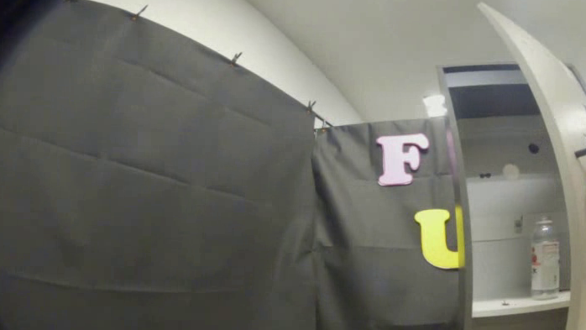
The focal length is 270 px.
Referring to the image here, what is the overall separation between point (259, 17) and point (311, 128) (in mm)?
1431

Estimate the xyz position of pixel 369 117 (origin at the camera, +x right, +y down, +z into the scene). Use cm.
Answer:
(108.1, -81.8, 375.9)

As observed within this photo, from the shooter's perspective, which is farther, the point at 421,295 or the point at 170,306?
the point at 421,295

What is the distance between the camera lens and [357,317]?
1.012 m

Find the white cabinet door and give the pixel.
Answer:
(575, 240)

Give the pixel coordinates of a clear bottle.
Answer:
(544, 257)

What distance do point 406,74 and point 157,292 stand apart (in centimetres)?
310.8

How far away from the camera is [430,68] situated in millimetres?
2529

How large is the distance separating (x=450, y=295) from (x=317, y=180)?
958 millimetres

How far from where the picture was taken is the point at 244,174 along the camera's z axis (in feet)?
3.664

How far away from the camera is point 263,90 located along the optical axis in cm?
137.2

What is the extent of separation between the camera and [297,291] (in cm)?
108.7

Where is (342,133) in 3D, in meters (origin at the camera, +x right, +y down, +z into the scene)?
(0.305, -0.231, 1.656)

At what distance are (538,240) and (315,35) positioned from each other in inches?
103.56

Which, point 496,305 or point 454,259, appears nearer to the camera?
point 496,305

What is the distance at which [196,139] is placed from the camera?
3.156ft

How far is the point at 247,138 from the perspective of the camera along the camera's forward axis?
1.189 metres

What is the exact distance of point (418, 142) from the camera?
1393 millimetres

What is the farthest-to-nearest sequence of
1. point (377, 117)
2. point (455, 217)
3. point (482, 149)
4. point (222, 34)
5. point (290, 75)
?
point (377, 117)
point (290, 75)
point (222, 34)
point (455, 217)
point (482, 149)
